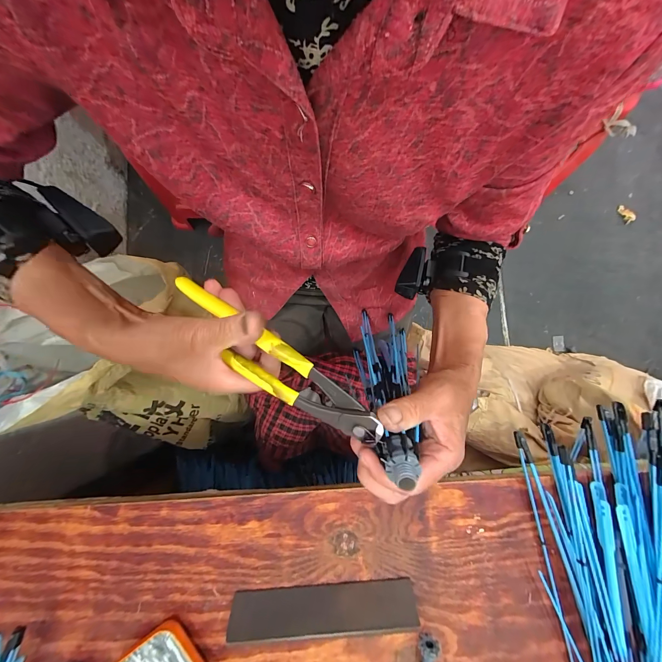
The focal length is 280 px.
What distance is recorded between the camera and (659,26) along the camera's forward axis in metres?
0.14

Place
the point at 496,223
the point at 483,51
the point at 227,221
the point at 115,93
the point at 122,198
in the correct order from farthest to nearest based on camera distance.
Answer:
the point at 122,198
the point at 496,223
the point at 227,221
the point at 115,93
the point at 483,51

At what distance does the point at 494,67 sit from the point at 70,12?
220mm

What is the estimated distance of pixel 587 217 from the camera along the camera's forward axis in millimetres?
1241

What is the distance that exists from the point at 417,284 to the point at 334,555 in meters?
0.32

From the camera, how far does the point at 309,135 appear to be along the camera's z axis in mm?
176

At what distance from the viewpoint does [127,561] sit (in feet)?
1.02

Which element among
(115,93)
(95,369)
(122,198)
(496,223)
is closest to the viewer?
(115,93)

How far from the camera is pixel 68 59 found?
0.15 metres

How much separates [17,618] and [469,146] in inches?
24.77

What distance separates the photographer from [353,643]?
0.31 m

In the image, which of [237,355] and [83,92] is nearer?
[83,92]

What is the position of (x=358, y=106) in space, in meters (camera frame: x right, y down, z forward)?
(0.016, -0.129, 0.164)

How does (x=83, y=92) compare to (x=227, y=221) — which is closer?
(x=83, y=92)

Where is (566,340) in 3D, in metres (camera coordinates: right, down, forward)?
(0.933, 0.036, 1.129)

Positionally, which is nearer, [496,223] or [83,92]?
[83,92]

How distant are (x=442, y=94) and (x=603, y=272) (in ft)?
4.93

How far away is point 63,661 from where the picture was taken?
0.996ft

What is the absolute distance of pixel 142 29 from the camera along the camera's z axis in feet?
0.49

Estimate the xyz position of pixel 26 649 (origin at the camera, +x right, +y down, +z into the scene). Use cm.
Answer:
(-32.3, 33.8, 30.1)

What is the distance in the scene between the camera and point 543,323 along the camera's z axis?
115.0 cm

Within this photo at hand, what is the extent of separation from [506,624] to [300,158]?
0.51 m

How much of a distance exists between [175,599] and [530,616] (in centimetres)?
39.0
